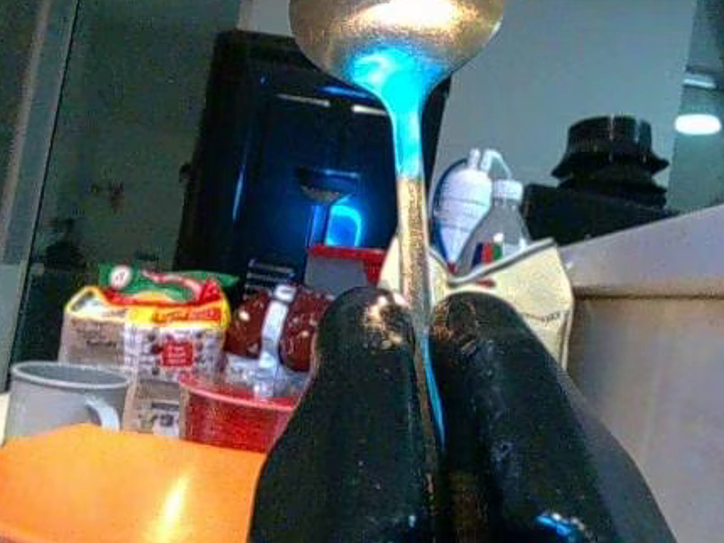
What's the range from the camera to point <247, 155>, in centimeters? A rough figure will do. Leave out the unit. 76
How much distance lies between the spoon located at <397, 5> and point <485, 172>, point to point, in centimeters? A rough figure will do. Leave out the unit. 68
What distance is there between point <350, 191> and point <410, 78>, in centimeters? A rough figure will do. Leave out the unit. 63
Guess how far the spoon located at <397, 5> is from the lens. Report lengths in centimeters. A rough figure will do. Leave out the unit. 13
